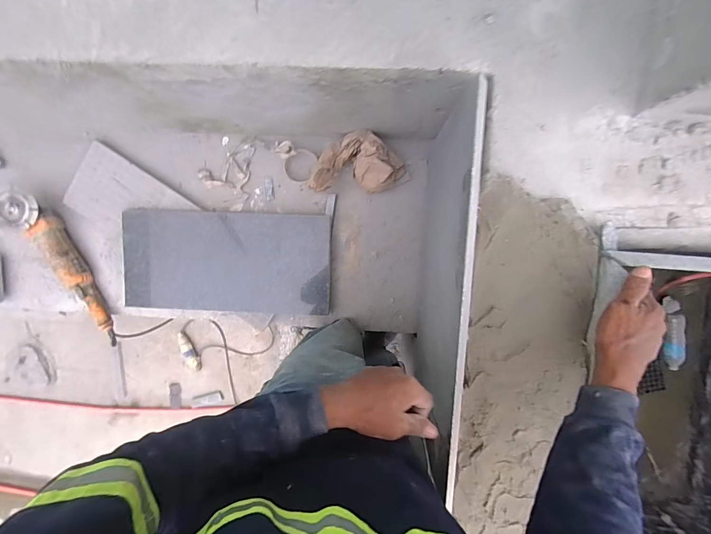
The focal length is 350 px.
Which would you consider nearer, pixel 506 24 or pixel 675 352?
pixel 506 24

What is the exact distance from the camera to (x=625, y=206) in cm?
49.4

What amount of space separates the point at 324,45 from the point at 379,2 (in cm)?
9.3

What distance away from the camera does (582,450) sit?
1.220 ft

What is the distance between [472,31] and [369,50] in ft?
0.465

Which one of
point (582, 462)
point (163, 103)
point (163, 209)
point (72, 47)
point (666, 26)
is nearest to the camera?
point (582, 462)

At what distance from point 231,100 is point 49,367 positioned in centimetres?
192.1

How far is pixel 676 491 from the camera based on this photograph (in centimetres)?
163.1

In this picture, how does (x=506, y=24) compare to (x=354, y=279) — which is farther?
(x=354, y=279)

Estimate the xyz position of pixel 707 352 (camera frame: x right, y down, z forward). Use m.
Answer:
(1.507, 0.367, 1.513)

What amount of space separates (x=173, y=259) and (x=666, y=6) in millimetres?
990

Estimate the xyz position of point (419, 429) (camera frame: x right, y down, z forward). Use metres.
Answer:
(0.074, 0.188, 0.409)

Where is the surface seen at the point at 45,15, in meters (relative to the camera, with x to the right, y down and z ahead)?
(-0.459, -0.372, 0.524)

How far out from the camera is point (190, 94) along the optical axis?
0.623m

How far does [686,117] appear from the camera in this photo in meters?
0.477

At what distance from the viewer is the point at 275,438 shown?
0.347 m

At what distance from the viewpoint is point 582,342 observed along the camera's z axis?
489 mm

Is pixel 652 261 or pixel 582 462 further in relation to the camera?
pixel 652 261

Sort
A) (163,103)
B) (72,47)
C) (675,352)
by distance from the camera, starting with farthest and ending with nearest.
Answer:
(675,352) → (163,103) → (72,47)

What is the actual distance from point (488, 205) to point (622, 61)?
257mm

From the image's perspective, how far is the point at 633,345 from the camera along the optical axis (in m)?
0.408

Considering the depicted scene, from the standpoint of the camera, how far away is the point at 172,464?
0.321 m

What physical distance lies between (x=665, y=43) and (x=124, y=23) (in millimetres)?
720
